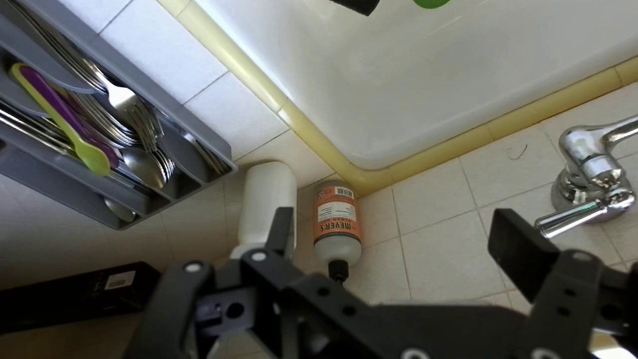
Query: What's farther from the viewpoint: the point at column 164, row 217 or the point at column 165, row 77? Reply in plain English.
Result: In terms of distance to the camera, between the point at column 164, row 217 and the point at column 165, row 77 the larger belongs to the point at column 164, row 217.
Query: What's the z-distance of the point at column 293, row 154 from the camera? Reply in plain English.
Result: The point at column 293, row 154 lies at roughly 0.52 m from the camera.
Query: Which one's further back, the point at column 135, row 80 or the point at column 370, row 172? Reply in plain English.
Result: Of the two, the point at column 135, row 80 and the point at column 370, row 172, the farther is the point at column 370, row 172.
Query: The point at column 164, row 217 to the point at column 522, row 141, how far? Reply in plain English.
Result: The vector from the point at column 164, row 217 to the point at column 522, row 141 has a length of 0.56 m.
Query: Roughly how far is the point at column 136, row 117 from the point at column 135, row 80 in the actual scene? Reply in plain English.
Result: The distance separating the point at column 136, row 117 and the point at column 135, row 80 is roughly 0.05 m.
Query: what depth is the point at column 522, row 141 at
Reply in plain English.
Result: The range from the camera to the point at column 522, row 141 is 0.48 m.
